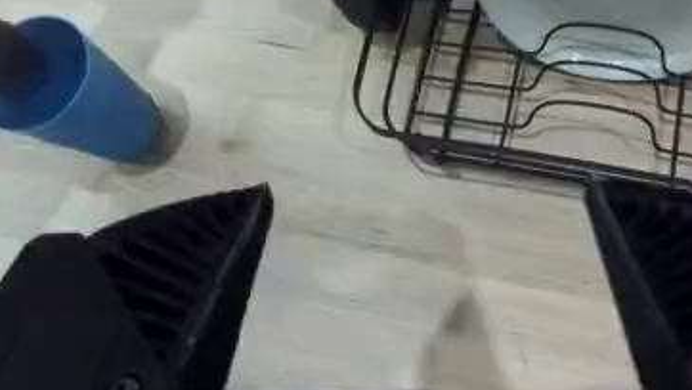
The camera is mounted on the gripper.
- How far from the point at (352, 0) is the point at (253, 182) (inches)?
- 5.8 in.
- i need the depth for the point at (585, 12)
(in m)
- 0.434 m.
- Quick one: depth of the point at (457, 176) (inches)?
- 18.5 in.
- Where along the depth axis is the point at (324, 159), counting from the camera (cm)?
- 49.5 cm.
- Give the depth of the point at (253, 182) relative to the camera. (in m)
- 0.502 m.
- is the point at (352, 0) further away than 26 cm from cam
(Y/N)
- Y.
